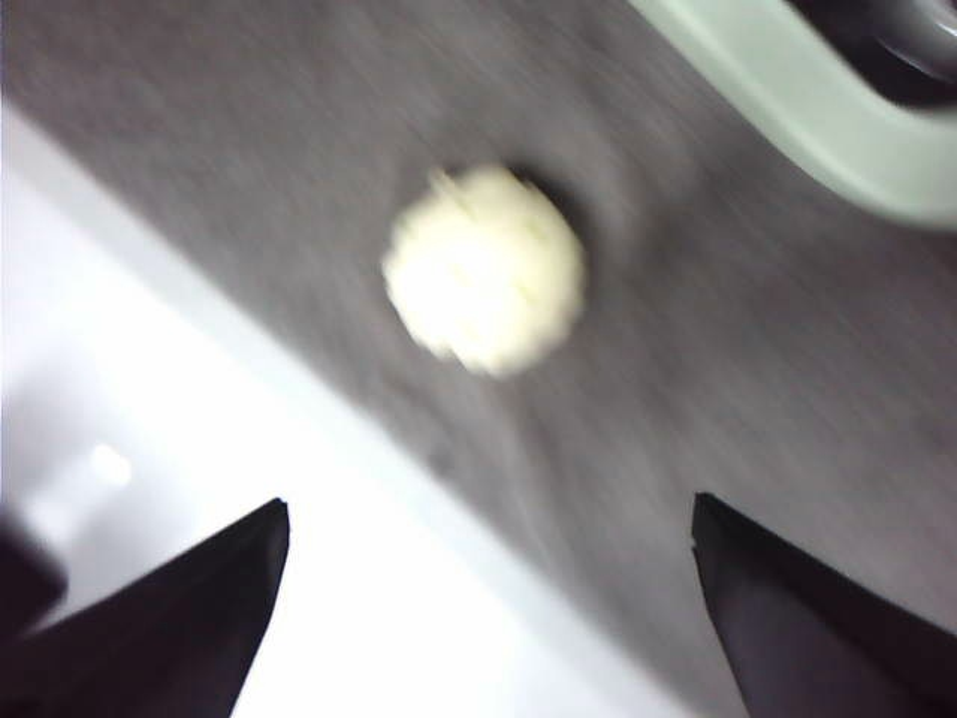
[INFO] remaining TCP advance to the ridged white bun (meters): 0.083
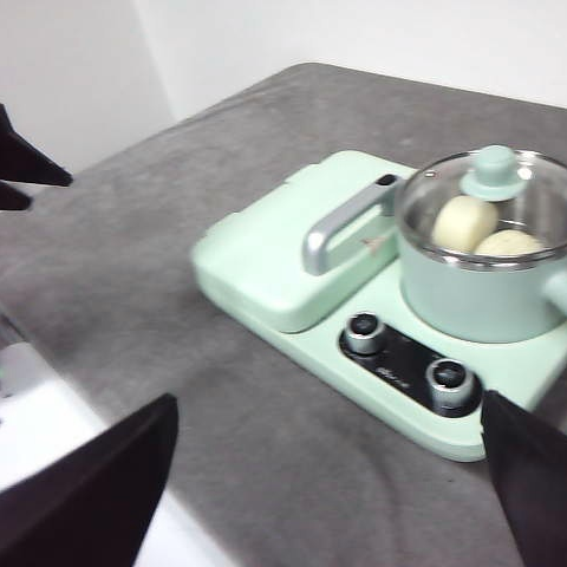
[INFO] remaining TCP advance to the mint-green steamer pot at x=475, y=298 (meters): 0.274
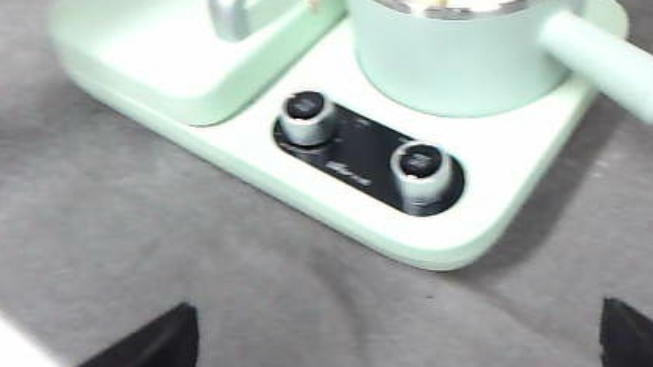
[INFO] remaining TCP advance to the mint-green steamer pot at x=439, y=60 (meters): 0.297
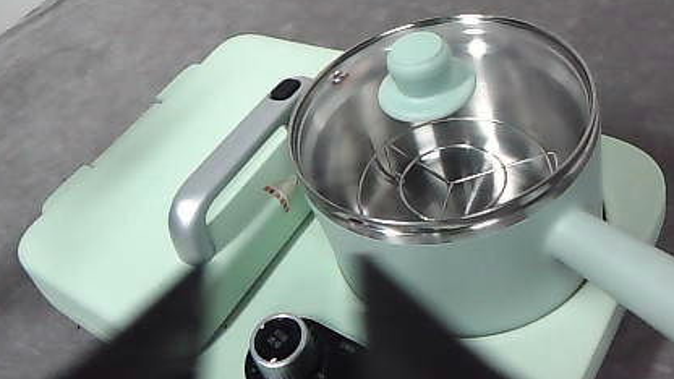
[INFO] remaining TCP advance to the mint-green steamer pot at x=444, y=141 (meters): 0.265
